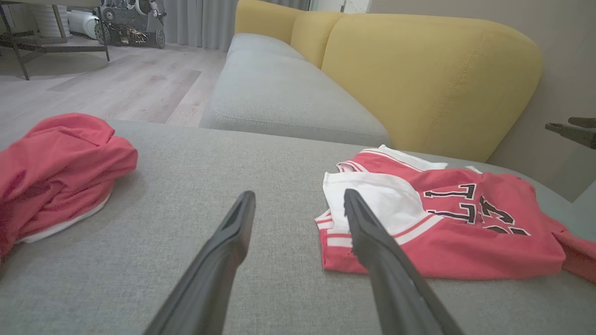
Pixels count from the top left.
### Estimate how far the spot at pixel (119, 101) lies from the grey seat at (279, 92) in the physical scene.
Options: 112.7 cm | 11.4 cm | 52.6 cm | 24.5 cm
112.7 cm

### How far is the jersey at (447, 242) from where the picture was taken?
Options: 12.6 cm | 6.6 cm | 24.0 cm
24.0 cm

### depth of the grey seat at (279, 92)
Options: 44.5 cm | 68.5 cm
68.5 cm

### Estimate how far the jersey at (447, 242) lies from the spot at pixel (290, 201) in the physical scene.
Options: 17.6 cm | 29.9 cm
17.6 cm

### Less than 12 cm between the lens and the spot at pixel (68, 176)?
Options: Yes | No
No

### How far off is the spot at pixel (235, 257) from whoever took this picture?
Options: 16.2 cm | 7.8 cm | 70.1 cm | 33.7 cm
7.8 cm

